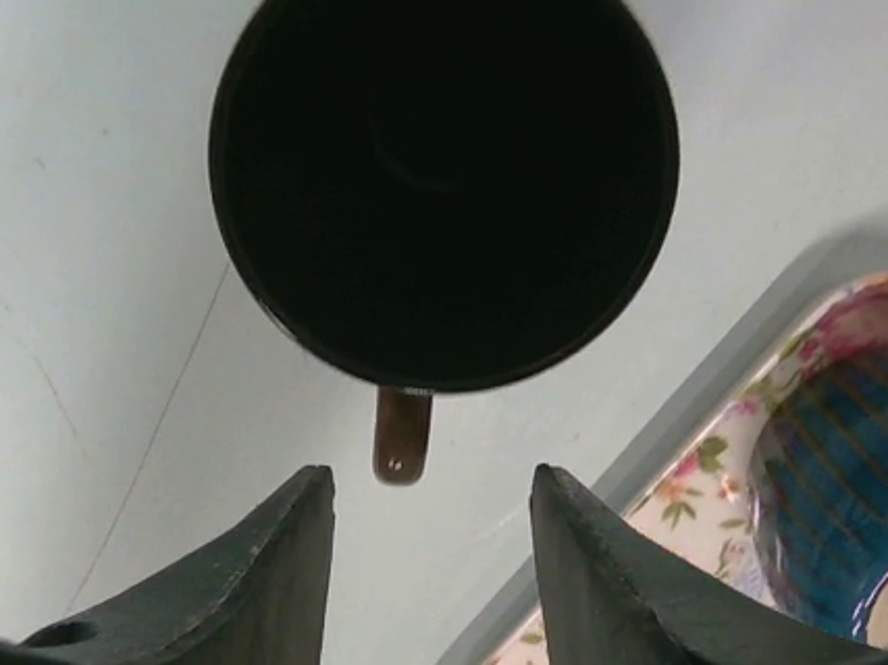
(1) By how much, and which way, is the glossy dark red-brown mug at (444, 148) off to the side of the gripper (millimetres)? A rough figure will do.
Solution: 3mm to the right.
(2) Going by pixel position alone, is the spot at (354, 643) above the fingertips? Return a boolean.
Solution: False.
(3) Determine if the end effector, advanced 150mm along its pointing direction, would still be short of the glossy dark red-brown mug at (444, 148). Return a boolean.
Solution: False
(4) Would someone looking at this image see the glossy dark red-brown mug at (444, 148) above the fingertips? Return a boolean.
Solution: True.
